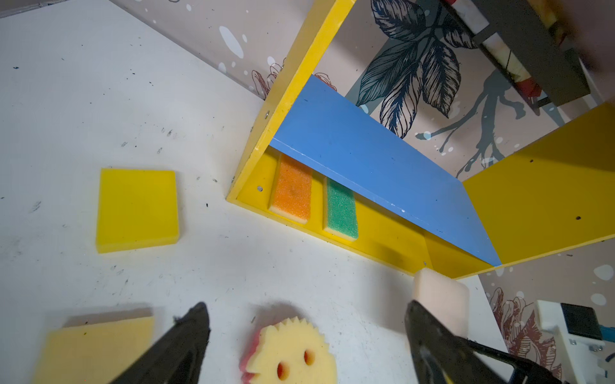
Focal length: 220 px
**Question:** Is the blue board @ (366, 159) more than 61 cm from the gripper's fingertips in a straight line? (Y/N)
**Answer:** N

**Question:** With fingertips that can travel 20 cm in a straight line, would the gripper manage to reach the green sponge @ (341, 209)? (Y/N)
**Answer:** N

